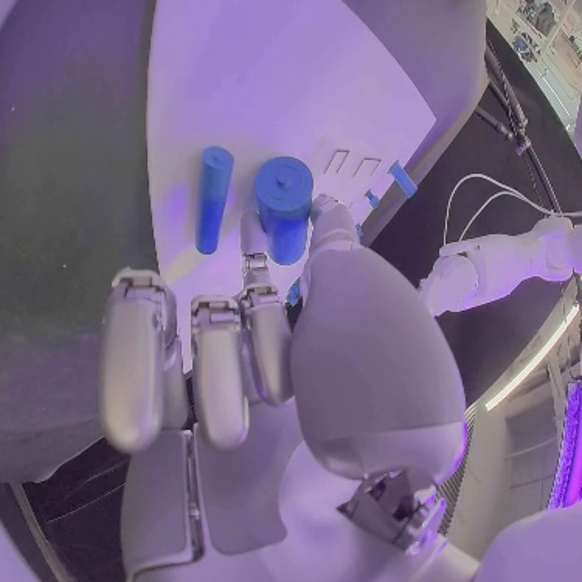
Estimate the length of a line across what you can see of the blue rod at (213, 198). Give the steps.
Physical size: about 4.8 cm
Edges: (207, 254), (219, 147)
Size in the image = sqrt((219 - 207)^2 + (254 - 147)^2) = 108 px
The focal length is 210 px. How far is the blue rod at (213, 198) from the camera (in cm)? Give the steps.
Distance = focal length * physical size / size in the image = 210 * 4.8 / 108 = 9.3 cm
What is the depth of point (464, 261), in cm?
31.8
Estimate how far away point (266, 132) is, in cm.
9.9
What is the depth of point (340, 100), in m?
0.12
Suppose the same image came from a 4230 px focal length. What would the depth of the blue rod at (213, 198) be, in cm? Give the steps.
Distance = focal length * physical size / size in the image = 4230 * 4.8 / 108 = 188.0 cm
